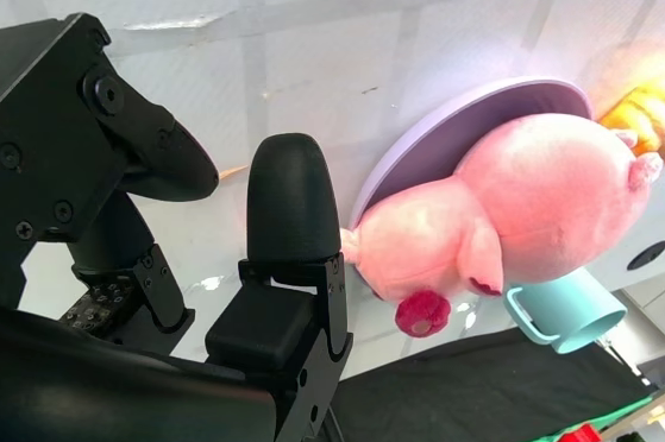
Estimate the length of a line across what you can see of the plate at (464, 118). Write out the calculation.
Actual span ≈ 13.8 cm
Edges: (366, 179), (573, 84)
Span in pixels = √((573 − 366)² + (179 − 84)²) = 228 px
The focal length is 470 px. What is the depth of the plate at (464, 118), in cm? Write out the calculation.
Distance from the camera = focal length × actual span ÷ span in pixels = 470 × 13.8 ÷ 228 = 28.4 cm
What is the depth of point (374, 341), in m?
0.54
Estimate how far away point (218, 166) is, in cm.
27.1
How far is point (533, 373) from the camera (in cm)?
105.6
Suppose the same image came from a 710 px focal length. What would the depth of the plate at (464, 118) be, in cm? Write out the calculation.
Distance from the camera = focal length × actual span ÷ span in pixels = 710 × 13.8 ÷ 228 = 43.0 cm
